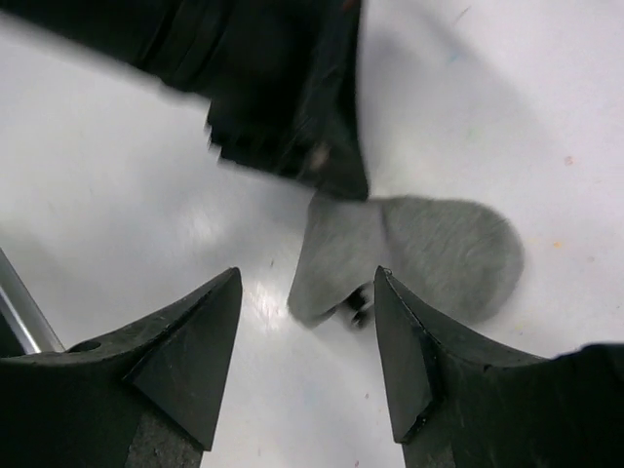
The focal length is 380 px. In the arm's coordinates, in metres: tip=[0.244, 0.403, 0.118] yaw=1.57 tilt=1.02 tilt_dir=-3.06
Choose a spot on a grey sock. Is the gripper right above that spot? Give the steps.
Grey sock: pixel (453, 251)
Spot straight below the gripper: (328, 281)
Gap right in the image ~ 0.077 m
Gap up in the image ~ 0.020 m
Image right, in the arm's axes = (cos(yaw), sin(yaw)) = (cos(1.57), sin(1.57)) = (0.001, 1.000)
Image up, in the arm's axes = (-sin(yaw), cos(yaw)) = (-1.000, 0.001)
Move = gap right * image right + gap up * image up = 0.077 * (0.001, 1.000) + 0.020 * (-1.000, 0.001) = (-0.020, 0.077) m
New position = tip + move = (0.244, 0.403) + (-0.020, 0.077) = (0.224, 0.480) m
Length of the move = sqrt((-0.020)**2 + 0.077**2) = 0.080 m
Lined up (within 0.02 m)? 0.080 >= 0.02, so no
